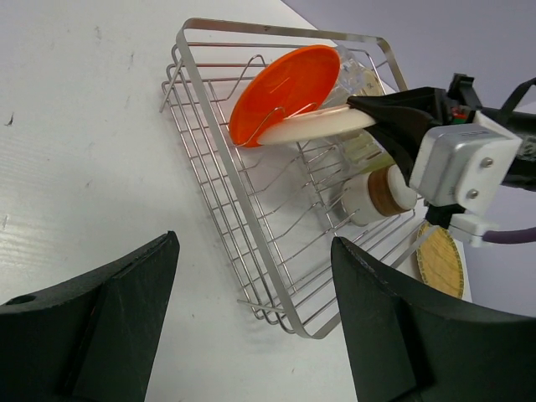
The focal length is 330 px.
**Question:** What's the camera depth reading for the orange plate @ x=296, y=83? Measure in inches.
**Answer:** 13.9

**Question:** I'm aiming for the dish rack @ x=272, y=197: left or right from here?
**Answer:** right

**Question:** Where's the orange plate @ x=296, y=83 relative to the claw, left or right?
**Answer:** right

